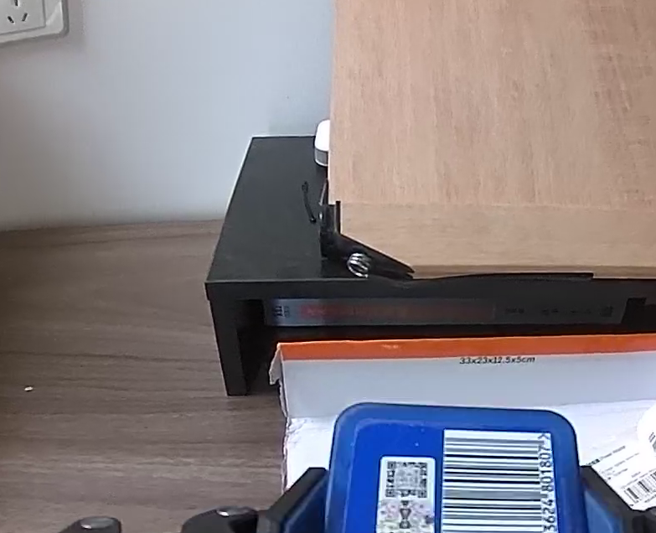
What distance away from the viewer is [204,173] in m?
0.505

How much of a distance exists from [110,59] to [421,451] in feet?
1.414

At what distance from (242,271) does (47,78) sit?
29.3cm

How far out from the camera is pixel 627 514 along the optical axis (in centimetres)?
9.8

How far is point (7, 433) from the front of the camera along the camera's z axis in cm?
31.9

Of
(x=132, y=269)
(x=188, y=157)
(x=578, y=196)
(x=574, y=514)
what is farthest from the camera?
(x=188, y=157)

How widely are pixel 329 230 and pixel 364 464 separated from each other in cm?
17.3

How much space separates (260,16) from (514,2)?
0.183 m

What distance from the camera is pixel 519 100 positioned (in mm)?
334

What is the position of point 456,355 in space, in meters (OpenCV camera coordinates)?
(0.063, 0.044, 0.302)

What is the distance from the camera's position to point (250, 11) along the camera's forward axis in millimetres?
437

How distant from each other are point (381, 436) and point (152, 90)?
0.409 m

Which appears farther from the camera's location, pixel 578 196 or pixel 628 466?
pixel 578 196

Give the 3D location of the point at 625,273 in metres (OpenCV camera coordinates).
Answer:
(0.146, 0.001, 0.284)

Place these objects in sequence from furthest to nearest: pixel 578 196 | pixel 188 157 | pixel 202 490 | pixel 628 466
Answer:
1. pixel 188 157
2. pixel 578 196
3. pixel 202 490
4. pixel 628 466

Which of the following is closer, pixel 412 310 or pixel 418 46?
pixel 412 310

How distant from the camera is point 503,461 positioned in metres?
0.125

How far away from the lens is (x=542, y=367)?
306mm

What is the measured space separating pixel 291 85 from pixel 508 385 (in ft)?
0.925

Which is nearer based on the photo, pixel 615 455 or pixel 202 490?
pixel 615 455

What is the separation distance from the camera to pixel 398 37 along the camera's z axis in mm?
353

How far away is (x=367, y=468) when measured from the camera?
0.128 metres

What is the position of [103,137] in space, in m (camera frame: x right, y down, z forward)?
(-0.189, -0.108, 0.490)
